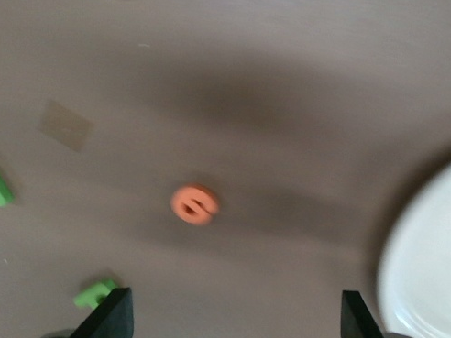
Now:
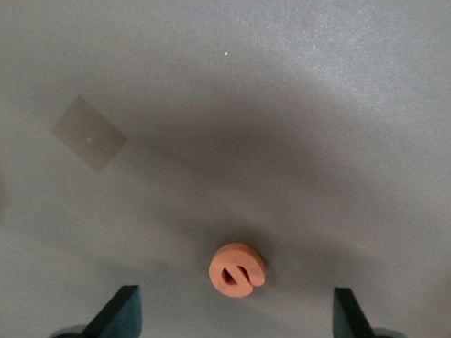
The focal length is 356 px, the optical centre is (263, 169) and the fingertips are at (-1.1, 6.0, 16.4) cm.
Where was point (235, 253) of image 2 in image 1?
[191, 191]
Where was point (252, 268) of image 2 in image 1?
[205, 200]
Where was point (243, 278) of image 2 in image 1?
[202, 210]
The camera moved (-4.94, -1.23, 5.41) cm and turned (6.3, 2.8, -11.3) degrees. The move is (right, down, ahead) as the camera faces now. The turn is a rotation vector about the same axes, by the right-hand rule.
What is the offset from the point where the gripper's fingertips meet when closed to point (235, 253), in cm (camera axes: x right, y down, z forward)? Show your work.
Same point in image 1: (191, 191)
Lens distortion: small
With the camera's turn undone = (191, 191) rotated by (-6.3, -2.8, 11.3) degrees = (165, 214)
Parallax in x = 165 - 235 = -70 px
Pixels from centre = 165 - 263 = -98 px
Depth = (focal length * move right - pixels from centre * move ahead) / parallax = (356 * (-4.94) - (-98) * 5.41) / (-70) = (-1758.64 - (-530.18)) / (-70) = -1228.46 / (-70) = 17.5 cm
Right of the camera = (x - centre x) * depth / focal length = (235 - 263) * 17.5 / 356 = -1.4 cm
Down from the camera = (y - centre y) * depth / focal length = (253 - 169) * 17.5 / 356 = 4.1 cm
From the fingertips = (right, down, depth) - fingertips = (-1.4, 4.1, 17.5) - (-1.1, 6.0, 16.4) = (-0.3, -1.9, 1.1) cm
Would closing now pinch that exact spot? maybe
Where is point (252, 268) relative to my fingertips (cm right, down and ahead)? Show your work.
Same point in image 1: (205, 200)
Lens distortion: small
With the camera's turn undone = (205, 200) rotated by (-6.3, -2.8, 11.3) degrees = (177, 226)
Parallax in x = 177 - 252 = -75 px
Pixels from centre = 177 - 263 = -86 px
Depth = (focal length * move right - pixels from centre * move ahead) / parallax = (356 * (-4.94) - (-86) * 5.41) / (-75) = (-1758.64 - (-465.26)) / (-75) = -1293.38 / (-75) = 17.2 cm
Right of the camera = (x - centre x) * depth / focal length = (252 - 263) * 17.2 / 356 = -0.5 cm
Down from the camera = (y - centre y) * depth / focal length = (268 - 169) * 17.2 / 356 = 4.8 cm
From the fingertips = (right, down, depth) - fingertips = (-0.5, 4.8, 17.2) - (-1.1, 6.0, 16.4) = (0.6, -1.2, 0.8) cm
Would closing now pinch that exact spot? maybe
